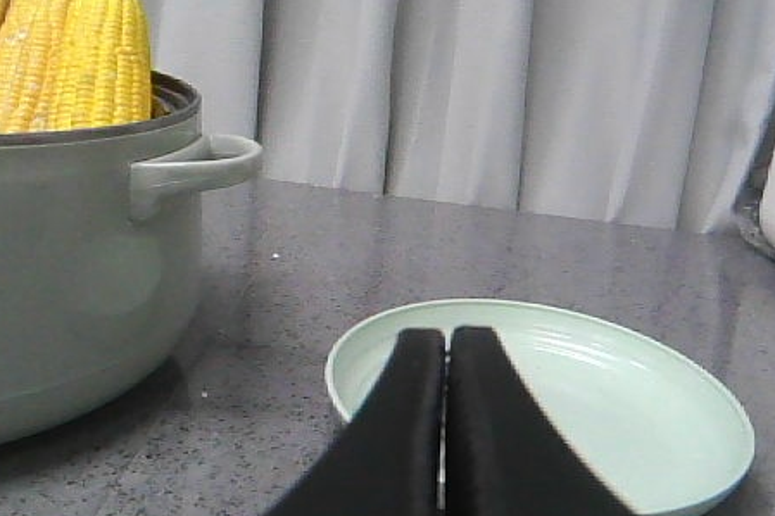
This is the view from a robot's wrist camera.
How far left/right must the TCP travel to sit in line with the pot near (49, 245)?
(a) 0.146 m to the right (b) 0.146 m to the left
(b) 0.146 m to the left
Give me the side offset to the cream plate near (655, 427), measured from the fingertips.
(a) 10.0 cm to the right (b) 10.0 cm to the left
(a) 10.0 cm to the right
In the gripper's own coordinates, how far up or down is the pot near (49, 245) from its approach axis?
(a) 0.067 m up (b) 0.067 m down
(b) 0.067 m down
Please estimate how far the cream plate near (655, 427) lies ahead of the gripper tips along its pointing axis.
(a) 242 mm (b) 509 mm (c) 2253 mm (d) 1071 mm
(a) 242 mm
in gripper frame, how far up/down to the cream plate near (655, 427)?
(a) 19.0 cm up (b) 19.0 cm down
(b) 19.0 cm down
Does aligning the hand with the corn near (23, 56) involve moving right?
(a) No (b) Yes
(a) No
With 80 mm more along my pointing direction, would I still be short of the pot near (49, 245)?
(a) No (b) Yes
(b) Yes
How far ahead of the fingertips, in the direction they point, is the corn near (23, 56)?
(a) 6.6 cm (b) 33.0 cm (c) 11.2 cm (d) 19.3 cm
(b) 33.0 cm
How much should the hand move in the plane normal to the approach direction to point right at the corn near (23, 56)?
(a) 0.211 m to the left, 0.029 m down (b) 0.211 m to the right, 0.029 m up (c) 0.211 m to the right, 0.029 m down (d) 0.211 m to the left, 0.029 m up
(a) 0.211 m to the left, 0.029 m down
